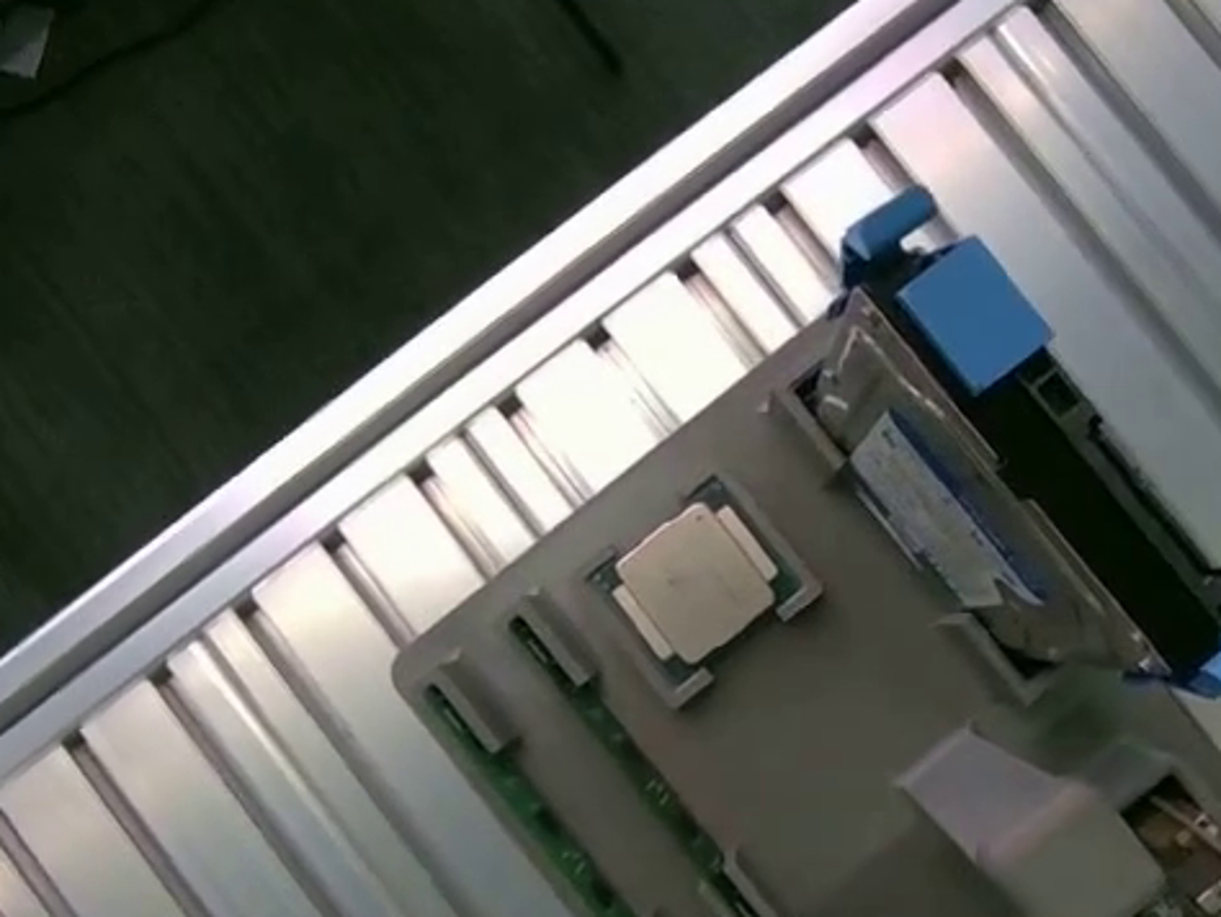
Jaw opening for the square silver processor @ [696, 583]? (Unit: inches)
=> 2.0
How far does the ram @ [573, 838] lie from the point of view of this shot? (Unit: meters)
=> 0.346
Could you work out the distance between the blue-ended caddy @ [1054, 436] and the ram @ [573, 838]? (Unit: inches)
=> 8.6
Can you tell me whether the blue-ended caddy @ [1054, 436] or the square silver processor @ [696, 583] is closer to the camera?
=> blue-ended caddy
